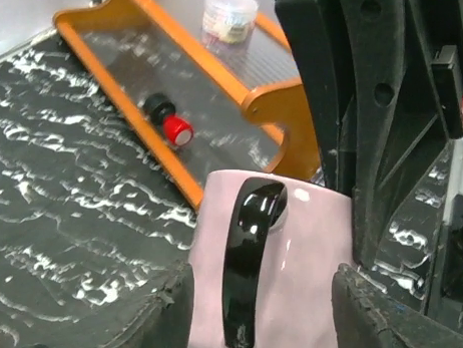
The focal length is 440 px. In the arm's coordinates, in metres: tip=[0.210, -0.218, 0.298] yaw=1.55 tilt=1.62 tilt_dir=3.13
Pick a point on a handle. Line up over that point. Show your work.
Handle: at (262, 194)
Going straight down, the gripper lands at: (254, 289)
Error right in the picture ≈ -0.001 m
Error up in the picture ≈ 0.032 m
Picture right, in the arm's axes = (cos(yaw), sin(yaw)) = (cos(1.55), sin(1.55)) = (0.021, 1.000)
Picture up, in the arm's axes = (-sin(yaw), cos(yaw)) = (-1.000, 0.021)
Move = error right · picture right + error up · picture up = -0.001 · (0.021, 1.000) + 0.032 · (-1.000, 0.021) = (-0.032, 0.000) m
Target = tip + move = (0.210, -0.218) + (-0.032, 0.000) = (0.178, -0.218) m
Distance to move = √((-0.032)² + 0.000²) = 0.032 m
Already lined up (within 0.02 m)? 0.032 ≥ 0.02, so no
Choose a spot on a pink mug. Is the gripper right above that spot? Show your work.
Pink mug: at (277, 278)
Going straight down, the gripper lands at: (254, 289)
Error right in the picture ≈ 0.012 m
Error up in the picture ≈ 0.015 m
Picture right, in the arm's axes = (cos(yaw), sin(yaw)) = (cos(1.55), sin(1.55)) = (0.021, 1.000)
Picture up, in the arm's axes = (-sin(yaw), cos(yaw)) = (-1.000, 0.021)
Move = error right · picture right + error up · picture up = 0.012 · (0.021, 1.000) + 0.015 · (-1.000, 0.021) = (-0.015, 0.012) m
Target = tip + move = (0.210, -0.218) + (-0.015, 0.012) = (0.195, -0.206) m
Distance to move = √((-0.015)² + 0.012²) = 0.019 m
Lined up (within 0.02 m)? 0.019 < 0.02, so yes
